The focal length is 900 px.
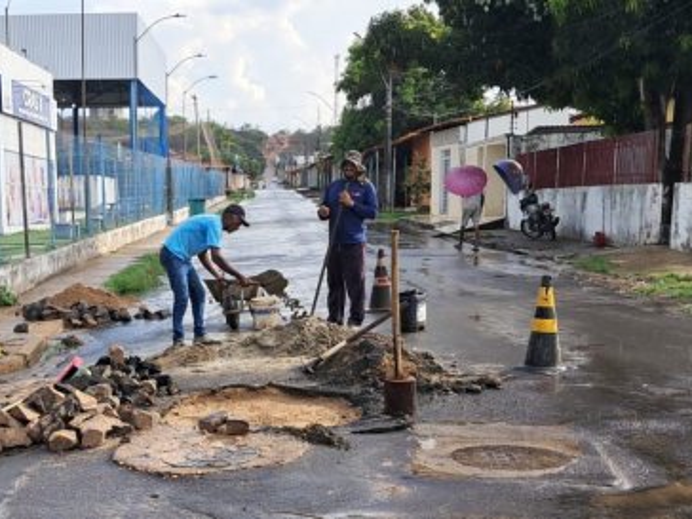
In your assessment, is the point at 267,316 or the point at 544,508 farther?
the point at 267,316

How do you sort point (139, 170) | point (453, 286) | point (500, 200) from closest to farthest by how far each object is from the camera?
point (453, 286), point (139, 170), point (500, 200)

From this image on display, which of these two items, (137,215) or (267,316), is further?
(137,215)

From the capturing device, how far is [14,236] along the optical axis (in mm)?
12564

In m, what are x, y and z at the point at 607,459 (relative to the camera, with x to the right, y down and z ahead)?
(1.41, 1.09, 5.13)

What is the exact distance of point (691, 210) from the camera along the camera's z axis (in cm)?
1677

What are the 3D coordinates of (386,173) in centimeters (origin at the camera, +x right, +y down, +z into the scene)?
(188, -409, 4352)

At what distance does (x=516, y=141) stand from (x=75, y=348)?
832 inches

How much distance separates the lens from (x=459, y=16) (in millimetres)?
20971

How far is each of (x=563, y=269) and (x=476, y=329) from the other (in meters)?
7.31

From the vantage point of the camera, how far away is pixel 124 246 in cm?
2224

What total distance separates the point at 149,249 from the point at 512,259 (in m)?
8.41

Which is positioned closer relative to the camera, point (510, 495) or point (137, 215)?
point (510, 495)

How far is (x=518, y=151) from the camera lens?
27.7m

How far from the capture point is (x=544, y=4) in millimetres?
19501

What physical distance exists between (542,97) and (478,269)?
8.08 m

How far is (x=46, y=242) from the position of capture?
14.4 meters

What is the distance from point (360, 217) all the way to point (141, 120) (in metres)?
38.3

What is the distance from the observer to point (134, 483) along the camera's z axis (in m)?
4.60

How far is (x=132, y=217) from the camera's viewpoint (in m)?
24.3

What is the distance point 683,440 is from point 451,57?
55.6 ft

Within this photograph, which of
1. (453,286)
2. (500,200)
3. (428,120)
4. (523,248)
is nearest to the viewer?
(453,286)

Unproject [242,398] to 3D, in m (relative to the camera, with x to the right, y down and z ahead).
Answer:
(-0.75, 1.00, 6.42)
